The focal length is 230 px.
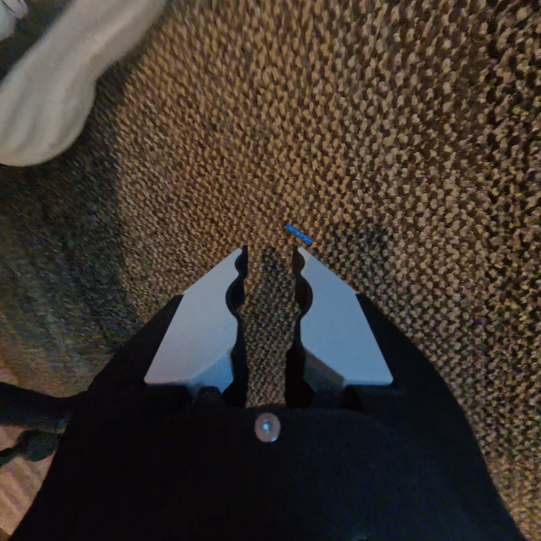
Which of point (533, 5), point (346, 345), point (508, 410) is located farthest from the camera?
point (508, 410)

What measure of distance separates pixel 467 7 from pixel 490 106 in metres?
0.050

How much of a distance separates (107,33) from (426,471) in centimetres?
27.1

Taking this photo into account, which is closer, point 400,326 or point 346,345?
point 346,345

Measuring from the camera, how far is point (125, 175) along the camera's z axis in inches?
8.63

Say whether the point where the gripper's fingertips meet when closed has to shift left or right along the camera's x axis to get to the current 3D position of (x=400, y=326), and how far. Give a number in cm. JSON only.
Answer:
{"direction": "right", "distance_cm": 10.2}

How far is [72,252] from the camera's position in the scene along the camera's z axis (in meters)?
0.281

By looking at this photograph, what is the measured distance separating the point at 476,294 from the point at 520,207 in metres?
0.058

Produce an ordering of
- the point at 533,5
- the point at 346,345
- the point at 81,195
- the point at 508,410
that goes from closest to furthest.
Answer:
the point at 346,345
the point at 533,5
the point at 508,410
the point at 81,195

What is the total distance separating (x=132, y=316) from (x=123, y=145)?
0.192m

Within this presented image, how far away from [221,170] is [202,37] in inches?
3.39

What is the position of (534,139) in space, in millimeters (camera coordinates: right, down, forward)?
(143, -71, 123)

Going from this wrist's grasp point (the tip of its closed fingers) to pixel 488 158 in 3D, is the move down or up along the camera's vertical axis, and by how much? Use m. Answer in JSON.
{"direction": "up", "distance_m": 0.050}

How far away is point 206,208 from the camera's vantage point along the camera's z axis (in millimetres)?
203

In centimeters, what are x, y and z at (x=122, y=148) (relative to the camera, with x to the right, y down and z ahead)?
(-13.6, -11.3, 21.0)

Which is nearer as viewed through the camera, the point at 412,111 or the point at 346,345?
the point at 346,345

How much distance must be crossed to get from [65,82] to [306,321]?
24.7cm

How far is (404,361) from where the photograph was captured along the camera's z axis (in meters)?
0.068

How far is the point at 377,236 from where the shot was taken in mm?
165

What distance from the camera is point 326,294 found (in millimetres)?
94

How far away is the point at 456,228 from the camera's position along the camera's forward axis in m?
0.148

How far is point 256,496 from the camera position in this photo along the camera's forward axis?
4.0cm

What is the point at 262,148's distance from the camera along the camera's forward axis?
17.1 cm

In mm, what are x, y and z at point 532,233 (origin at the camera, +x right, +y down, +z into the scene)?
(157, -22, 136)

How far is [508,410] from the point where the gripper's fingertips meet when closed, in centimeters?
21.8

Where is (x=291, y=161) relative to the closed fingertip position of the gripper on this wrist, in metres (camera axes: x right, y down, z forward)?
(0.015, -0.065, 0.015)

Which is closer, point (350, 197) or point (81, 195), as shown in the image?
point (350, 197)
